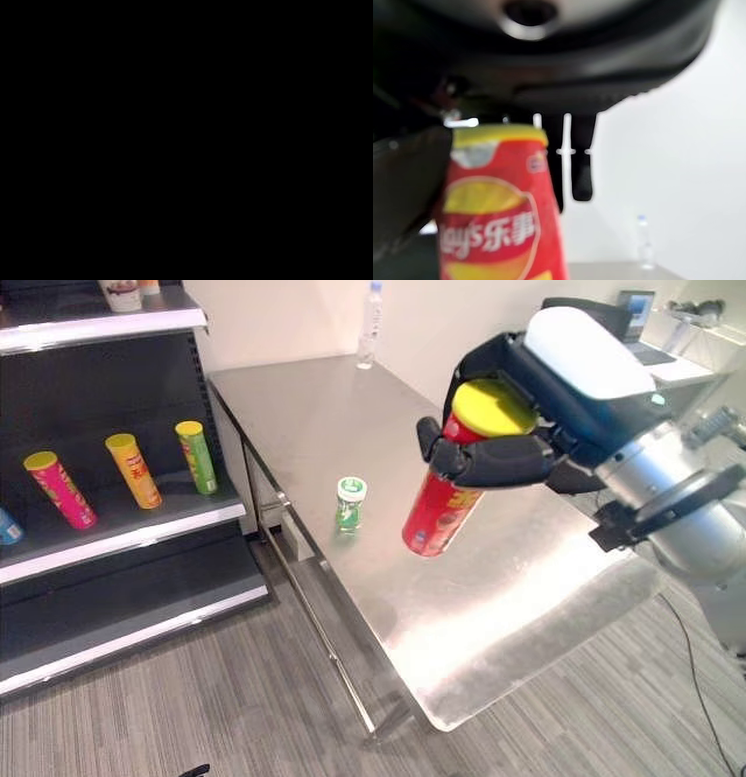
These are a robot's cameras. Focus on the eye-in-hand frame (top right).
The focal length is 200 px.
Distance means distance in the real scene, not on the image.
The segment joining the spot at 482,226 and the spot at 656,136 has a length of 883 millimetres.
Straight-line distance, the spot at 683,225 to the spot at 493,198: 1023 millimetres.
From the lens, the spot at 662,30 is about 56 millimetres away.
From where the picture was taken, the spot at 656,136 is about 850 millimetres away.
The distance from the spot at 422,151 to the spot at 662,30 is 79 millimetres.
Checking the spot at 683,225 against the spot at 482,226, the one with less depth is the spot at 482,226.
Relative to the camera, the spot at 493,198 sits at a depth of 76 millimetres.
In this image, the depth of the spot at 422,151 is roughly 66 millimetres.
